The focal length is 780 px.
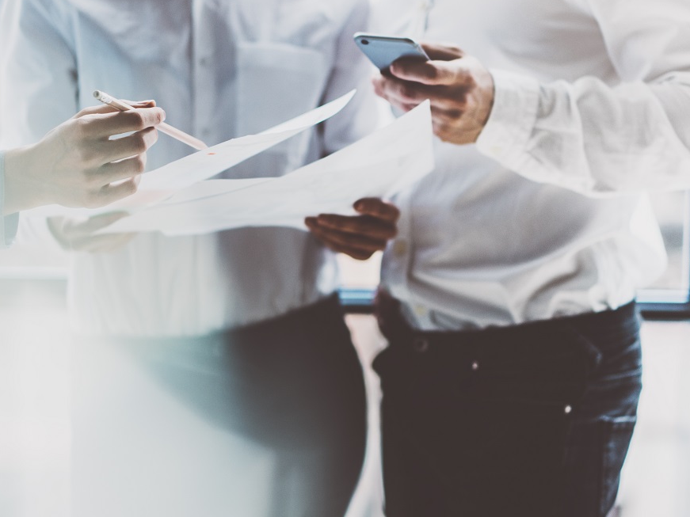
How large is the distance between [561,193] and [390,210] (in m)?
0.22

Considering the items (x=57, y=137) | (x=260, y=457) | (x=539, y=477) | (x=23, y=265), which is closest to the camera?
(x=57, y=137)

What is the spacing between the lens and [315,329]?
46.5 inches

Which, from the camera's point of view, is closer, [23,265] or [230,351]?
[230,351]

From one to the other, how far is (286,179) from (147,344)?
1.51 ft

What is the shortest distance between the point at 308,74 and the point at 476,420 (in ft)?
1.79

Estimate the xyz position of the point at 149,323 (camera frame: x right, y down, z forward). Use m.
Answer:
(-0.29, 0.10, 1.16)

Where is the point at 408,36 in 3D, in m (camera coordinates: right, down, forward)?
(0.09, -0.30, 1.07)

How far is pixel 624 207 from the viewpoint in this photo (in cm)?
102

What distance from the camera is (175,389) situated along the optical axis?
1159 millimetres

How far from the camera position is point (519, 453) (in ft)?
3.25

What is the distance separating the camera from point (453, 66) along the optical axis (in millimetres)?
819

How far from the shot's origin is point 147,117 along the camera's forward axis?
2.43 ft

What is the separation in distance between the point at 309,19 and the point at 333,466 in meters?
0.67

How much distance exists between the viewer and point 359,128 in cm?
120

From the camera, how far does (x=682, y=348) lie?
1609mm

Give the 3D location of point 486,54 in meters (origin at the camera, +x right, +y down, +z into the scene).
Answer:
(0.18, -0.26, 0.99)

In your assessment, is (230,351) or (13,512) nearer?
(230,351)

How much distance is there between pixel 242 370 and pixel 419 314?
11.0 inches

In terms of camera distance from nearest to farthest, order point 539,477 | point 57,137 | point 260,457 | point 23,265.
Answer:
1. point 57,137
2. point 539,477
3. point 260,457
4. point 23,265

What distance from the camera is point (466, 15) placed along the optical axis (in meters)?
1.01

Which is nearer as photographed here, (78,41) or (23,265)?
(78,41)

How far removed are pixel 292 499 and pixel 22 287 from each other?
75 cm
